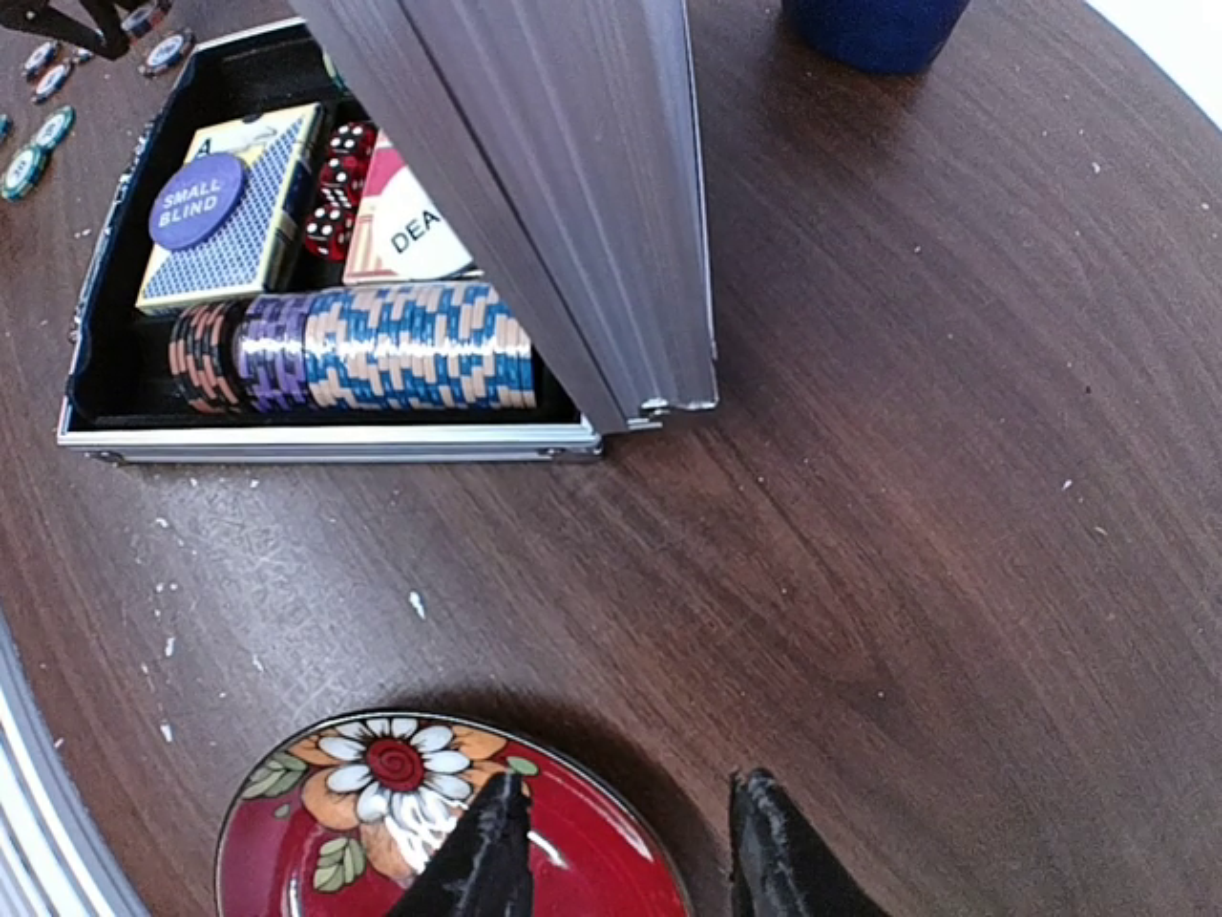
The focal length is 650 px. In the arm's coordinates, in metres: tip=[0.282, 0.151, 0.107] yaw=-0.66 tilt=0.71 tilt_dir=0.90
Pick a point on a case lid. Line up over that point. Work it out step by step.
Case lid: pixel (556, 191)
Where the gripper would land: (629, 726)
Error right in the image ~ -0.007 m
Error up in the image ~ 0.078 m
Image right, in the arm's axes = (cos(yaw), sin(yaw)) = (cos(-0.66), sin(-0.66)) = (0.790, -0.613)
Image up, in the arm's axes = (-sin(yaw), cos(yaw)) = (0.613, 0.790)
Move = error right * image right + error up * image up = -0.007 * (0.790, -0.613) + 0.078 * (0.613, 0.790) = (0.042, 0.066) m
Target = tip + move = (0.282, 0.151) + (0.042, 0.066) = (0.324, 0.217) m
Distance to move = sqrt(0.042**2 + 0.066**2) = 0.078 m
Already lined up (within 0.02 m)? 0.078 >= 0.02, so no
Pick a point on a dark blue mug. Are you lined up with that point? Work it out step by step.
Dark blue mug: pixel (879, 29)
Where the gripper would land: (629, 726)
Error right in the image ~ 0.113 m
Error up in the image ~ 0.260 m
Image right, in the arm's axes = (cos(yaw), sin(yaw)) = (cos(-0.66), sin(-0.66)) = (0.790, -0.613)
Image up, in the arm's axes = (-sin(yaw), cos(yaw)) = (0.613, 0.790)
Move = error right * image right + error up * image up = 0.113 * (0.790, -0.613) + 0.260 * (0.613, 0.790) = (0.249, 0.136) m
Target = tip + move = (0.282, 0.151) + (0.249, 0.136) = (0.531, 0.287) m
Distance to move = sqrt(0.249**2 + 0.136**2) = 0.284 m
Lined up (within 0.02 m)? 0.284 >= 0.02, so no
